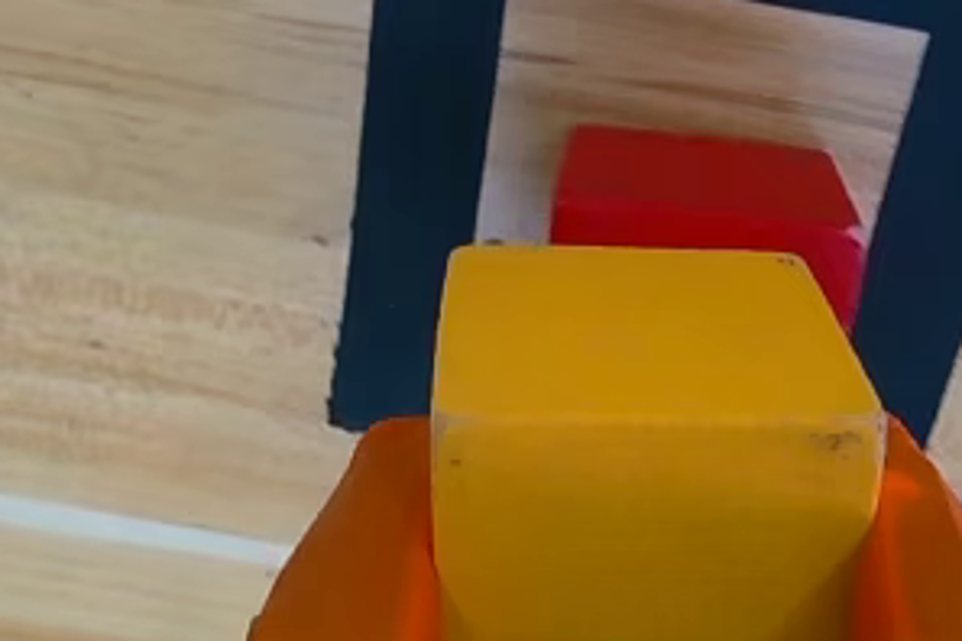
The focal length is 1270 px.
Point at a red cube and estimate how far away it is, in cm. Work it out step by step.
Location: (714, 202)
Edge pixels: (562, 159), (863, 250)
Apparent size = √((863 − 562)² + (250 − 159)²) = 314 px
Physical size ≈ 4.4 cm
Depth = focal length × physical size / apparent size = 1270 × 4.4 / 314 = 17.8 cm
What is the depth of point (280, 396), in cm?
22.0
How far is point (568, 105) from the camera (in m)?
0.194
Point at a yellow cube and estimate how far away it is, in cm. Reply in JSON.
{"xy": [649, 490], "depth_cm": 11.5}
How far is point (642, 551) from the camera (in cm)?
11.7
